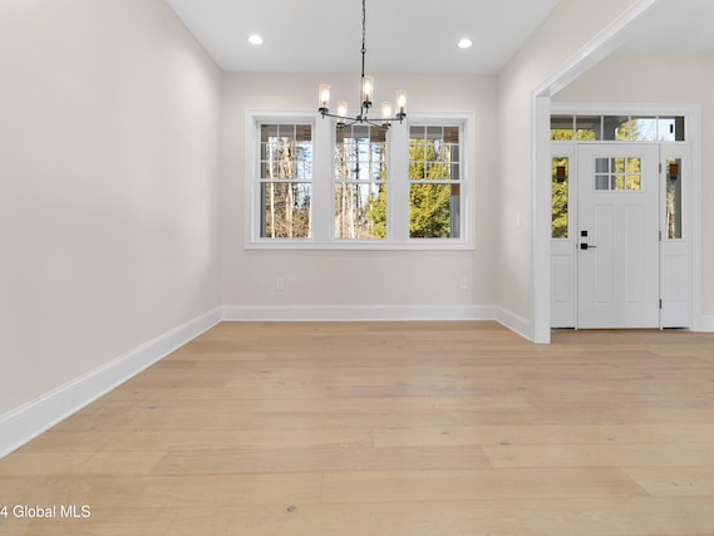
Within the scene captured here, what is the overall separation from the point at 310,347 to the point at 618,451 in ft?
8.36

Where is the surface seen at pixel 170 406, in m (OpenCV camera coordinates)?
(-1.05, 0.78, 2.40)

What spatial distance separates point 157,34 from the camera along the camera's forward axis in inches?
133

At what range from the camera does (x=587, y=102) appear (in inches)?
182

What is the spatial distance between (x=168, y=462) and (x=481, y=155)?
15.3ft

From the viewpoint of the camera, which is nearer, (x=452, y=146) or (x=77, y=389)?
(x=77, y=389)

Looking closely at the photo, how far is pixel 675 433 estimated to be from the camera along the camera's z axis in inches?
79.0

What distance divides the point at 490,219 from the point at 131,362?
4.10m

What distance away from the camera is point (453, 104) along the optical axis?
5141 mm

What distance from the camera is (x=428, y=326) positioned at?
189 inches

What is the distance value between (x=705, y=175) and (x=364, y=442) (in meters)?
4.94

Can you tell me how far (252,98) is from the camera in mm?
5100

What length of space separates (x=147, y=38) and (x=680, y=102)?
5300 millimetres

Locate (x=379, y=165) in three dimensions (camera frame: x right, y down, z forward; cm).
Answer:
(29, -129, 529)

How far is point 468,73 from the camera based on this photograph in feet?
16.6

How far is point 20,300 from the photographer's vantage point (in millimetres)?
1968

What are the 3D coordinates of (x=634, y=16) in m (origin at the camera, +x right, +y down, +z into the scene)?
(1.72, -1.55, 2.58)

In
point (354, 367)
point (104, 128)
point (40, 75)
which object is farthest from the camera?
point (354, 367)

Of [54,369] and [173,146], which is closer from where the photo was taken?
[54,369]

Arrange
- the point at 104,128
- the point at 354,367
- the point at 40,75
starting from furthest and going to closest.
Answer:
the point at 354,367 → the point at 104,128 → the point at 40,75

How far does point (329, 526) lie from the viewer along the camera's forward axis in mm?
1350

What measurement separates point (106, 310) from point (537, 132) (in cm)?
386

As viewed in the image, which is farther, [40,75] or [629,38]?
[629,38]
